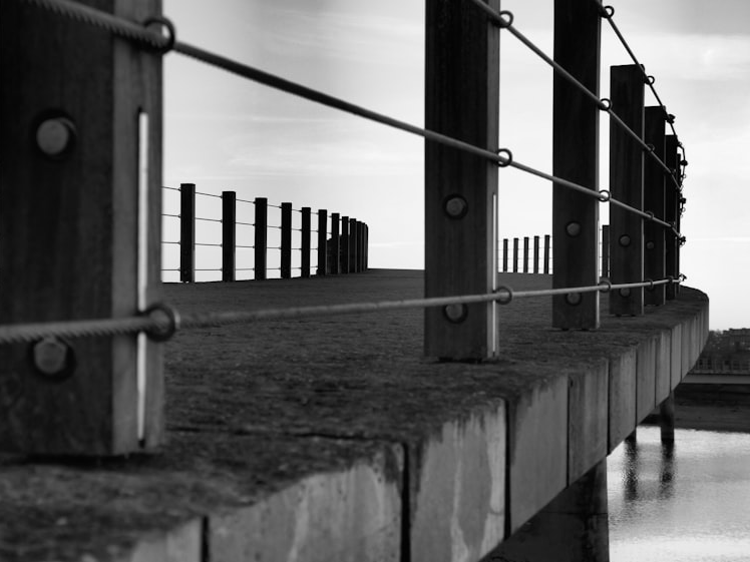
What's the z-distance of the concrete block at [536, 449] from the camera?
16.3 feet
